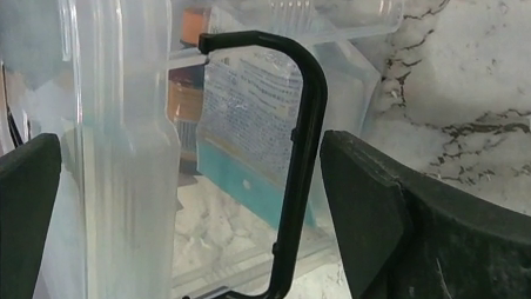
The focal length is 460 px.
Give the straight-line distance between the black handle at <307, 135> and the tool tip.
Roughly 3.7 cm.
